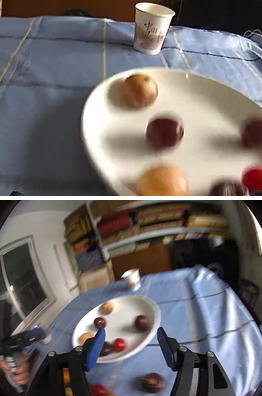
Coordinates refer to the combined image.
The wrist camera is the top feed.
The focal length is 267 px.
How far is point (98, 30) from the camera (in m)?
0.530
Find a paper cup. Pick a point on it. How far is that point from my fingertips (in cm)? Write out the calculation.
Where the fingertips would meet: at (136, 190), depth ≈ 13.1 cm
Paper cup: at (152, 28), depth ≈ 45.5 cm
Ahead = object depth - fingertip depth = 45.5 - 13.1 = 32.4 cm
Right of the fingertips ≈ 2.7 cm
Down from the fingertips ≈ -19.9 cm
Straight-line distance = sqrt(ahead^2 + right^2 + down^2) = sqrt(32.4^2 + 2.7^2 + (-19.9)^2) = 38.1 cm
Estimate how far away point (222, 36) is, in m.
0.618
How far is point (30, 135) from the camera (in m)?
0.282
